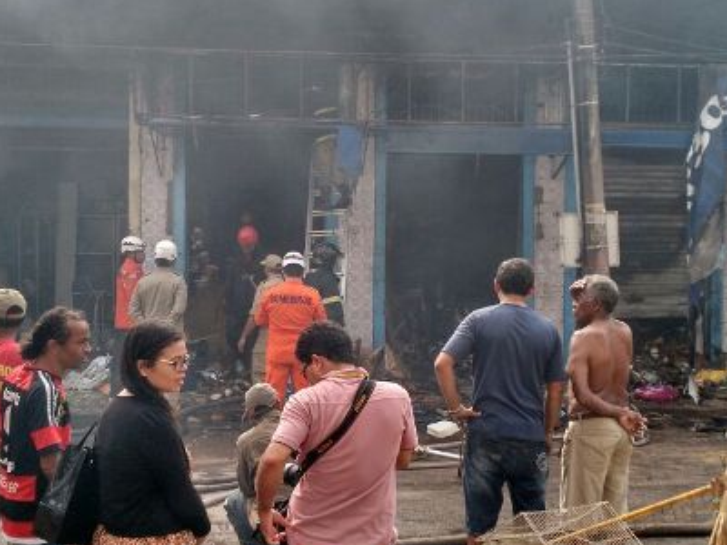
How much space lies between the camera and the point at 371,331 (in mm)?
12346

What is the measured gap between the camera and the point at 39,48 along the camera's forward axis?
38.8ft

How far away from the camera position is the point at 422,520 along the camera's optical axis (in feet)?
23.5

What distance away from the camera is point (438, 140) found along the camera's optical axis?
40.2ft

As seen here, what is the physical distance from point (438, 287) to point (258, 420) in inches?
377

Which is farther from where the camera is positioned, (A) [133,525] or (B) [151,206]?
(B) [151,206]

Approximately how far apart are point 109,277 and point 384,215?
3913 mm

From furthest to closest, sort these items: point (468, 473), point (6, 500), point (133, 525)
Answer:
point (468, 473), point (6, 500), point (133, 525)

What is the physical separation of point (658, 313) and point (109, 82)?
783 cm

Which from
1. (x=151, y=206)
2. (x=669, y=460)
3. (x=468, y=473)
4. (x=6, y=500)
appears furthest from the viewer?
(x=151, y=206)

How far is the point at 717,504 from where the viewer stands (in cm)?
438

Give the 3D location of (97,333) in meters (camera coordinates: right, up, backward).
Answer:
(-3.61, -0.82, -13.20)

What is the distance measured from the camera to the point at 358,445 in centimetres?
364

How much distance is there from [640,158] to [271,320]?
626cm

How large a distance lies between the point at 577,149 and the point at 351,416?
265 inches

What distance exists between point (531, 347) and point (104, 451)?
8.68ft

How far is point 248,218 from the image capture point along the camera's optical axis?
43.6 ft

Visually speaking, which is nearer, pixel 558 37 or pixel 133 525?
pixel 133 525

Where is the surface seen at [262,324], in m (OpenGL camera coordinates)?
(-0.95, -0.49, -9.14)

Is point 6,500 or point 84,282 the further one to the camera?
point 84,282

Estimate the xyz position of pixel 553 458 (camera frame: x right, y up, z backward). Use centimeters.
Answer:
(178, -175, -914)

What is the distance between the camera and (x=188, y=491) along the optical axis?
345 cm

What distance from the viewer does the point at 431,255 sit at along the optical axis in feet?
48.3
